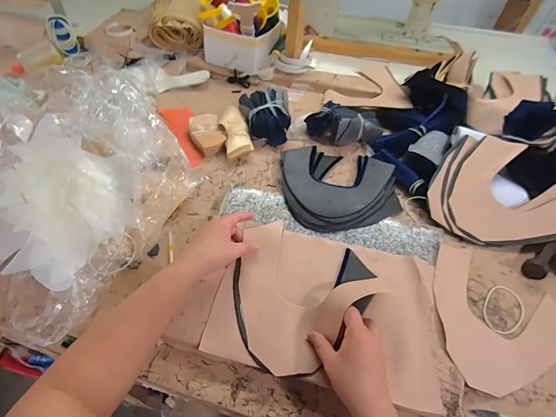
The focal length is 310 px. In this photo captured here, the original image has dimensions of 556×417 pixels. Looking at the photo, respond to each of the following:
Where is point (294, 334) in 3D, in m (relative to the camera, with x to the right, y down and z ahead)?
(0.023, 0.172, 0.423)

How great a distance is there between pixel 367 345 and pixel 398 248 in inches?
8.64

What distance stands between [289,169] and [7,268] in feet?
1.570

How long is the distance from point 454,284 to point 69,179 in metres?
0.642

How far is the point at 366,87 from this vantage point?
834 millimetres

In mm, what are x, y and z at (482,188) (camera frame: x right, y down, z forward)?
(389, -37, 605)

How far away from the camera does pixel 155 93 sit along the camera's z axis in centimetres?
74.5

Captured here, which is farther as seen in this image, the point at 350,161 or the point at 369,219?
the point at 350,161

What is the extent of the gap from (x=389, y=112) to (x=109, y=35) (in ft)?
2.716

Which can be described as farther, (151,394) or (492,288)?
(151,394)

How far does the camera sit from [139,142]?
562mm

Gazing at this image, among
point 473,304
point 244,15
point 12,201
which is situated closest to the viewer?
point 12,201

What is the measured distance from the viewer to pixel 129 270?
1.602 feet

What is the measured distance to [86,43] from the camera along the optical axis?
888mm

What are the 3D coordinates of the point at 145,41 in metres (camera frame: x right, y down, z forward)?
(-0.393, -0.495, 0.899)

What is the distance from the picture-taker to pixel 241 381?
15.99 inches

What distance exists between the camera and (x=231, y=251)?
45.2cm

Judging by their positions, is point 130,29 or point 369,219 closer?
point 369,219

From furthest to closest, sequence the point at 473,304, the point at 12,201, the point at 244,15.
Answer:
1. the point at 244,15
2. the point at 473,304
3. the point at 12,201

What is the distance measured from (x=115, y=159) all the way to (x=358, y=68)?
2.278 ft

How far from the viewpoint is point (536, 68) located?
87.7 centimetres

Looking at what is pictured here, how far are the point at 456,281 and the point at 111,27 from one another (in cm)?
111.4

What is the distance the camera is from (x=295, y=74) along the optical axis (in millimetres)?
835
